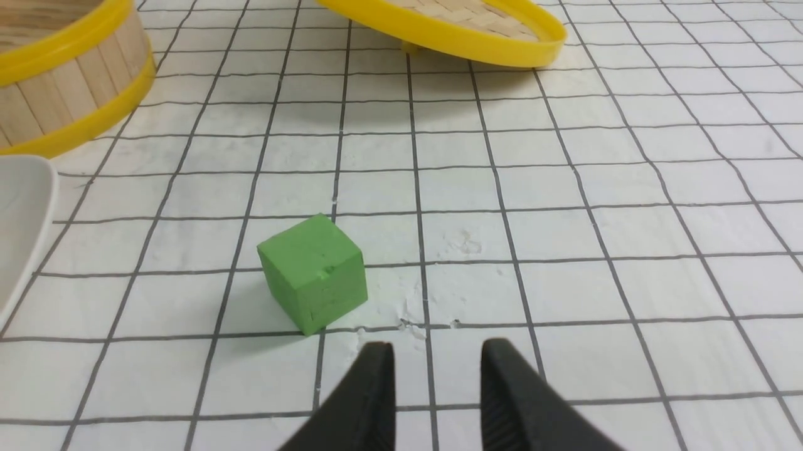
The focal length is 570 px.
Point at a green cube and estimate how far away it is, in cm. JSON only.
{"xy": [314, 272], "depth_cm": 22.4}
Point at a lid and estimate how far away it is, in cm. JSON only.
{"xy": [452, 25], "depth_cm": 30.9}
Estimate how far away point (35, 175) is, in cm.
29.2
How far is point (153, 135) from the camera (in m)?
0.350
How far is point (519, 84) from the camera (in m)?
0.388
